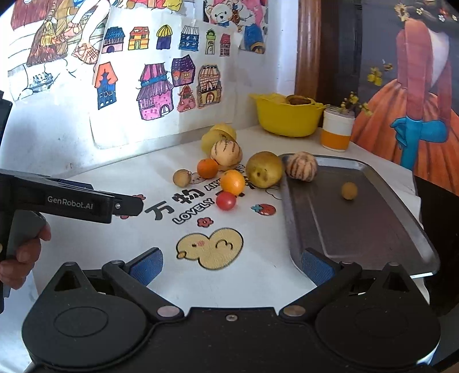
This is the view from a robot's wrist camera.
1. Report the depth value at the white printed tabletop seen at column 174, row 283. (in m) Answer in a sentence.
Along the camera's viewing axis, the white printed tabletop seen at column 174, row 283 is 0.168 m out.
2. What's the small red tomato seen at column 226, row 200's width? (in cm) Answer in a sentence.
The real width of the small red tomato seen at column 226, row 200 is roughly 2.3 cm.
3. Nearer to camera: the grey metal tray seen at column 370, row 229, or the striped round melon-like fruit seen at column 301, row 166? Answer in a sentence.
Depth-wise, of the grey metal tray seen at column 370, row 229 and the striped round melon-like fruit seen at column 301, row 166, the nearer is the grey metal tray.
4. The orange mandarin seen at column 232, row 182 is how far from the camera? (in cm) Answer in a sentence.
The orange mandarin seen at column 232, row 182 lies at roughly 27.0 cm from the camera.
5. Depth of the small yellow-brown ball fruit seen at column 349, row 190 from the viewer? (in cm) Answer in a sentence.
Seen from the camera, the small yellow-brown ball fruit seen at column 349, row 190 lies at a depth of 27.4 cm.
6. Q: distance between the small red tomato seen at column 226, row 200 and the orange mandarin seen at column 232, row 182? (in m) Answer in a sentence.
The real-world distance between the small red tomato seen at column 226, row 200 and the orange mandarin seen at column 232, row 182 is approximately 0.031 m.
